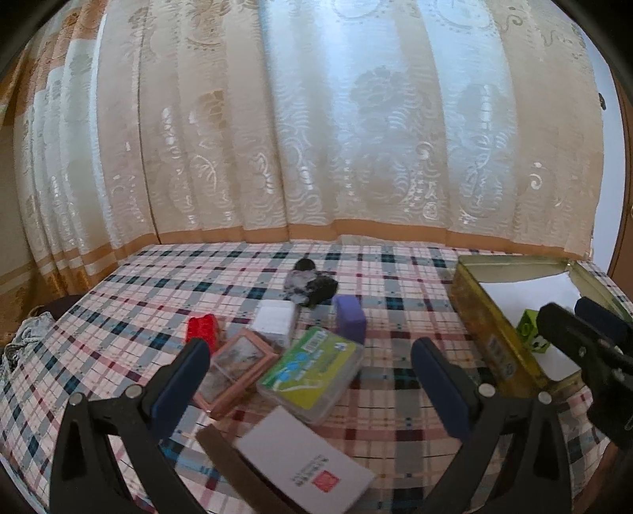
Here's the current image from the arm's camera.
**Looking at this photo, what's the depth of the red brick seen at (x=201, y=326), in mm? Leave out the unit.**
215

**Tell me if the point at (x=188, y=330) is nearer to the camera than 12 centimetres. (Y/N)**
N

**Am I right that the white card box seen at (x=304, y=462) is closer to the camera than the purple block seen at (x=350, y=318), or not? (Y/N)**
Y

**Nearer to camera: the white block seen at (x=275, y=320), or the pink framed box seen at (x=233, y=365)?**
pink framed box

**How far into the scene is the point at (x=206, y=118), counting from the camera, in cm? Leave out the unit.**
33.8

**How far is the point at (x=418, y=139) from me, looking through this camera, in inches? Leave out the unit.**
11.7

